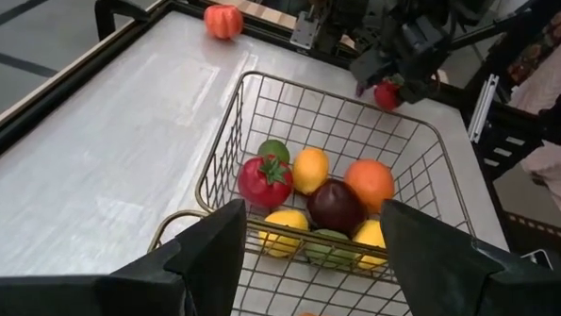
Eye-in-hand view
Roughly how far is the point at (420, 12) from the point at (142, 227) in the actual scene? 45.3 centimetres.
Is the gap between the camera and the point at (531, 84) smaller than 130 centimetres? No.
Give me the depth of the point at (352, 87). 67.8 centimetres.
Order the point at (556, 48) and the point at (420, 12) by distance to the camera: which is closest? The point at (420, 12).
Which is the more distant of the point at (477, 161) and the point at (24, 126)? The point at (477, 161).
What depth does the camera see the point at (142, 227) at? 35.8 centimetres.
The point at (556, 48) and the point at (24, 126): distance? 358.2 centimetres.
